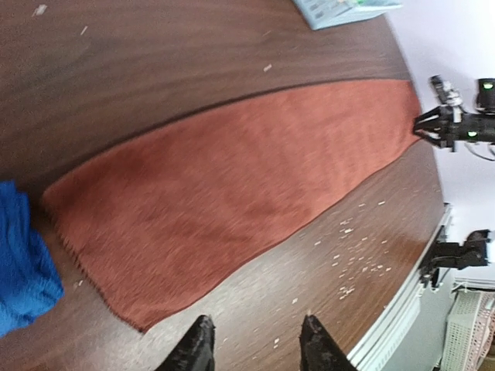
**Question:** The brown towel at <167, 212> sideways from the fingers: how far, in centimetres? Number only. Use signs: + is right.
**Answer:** -7.4

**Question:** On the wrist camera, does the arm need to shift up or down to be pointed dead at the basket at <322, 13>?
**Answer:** up

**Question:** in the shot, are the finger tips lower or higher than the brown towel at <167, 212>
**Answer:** lower

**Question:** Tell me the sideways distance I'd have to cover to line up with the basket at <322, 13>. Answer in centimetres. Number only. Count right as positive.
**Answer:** 9.2

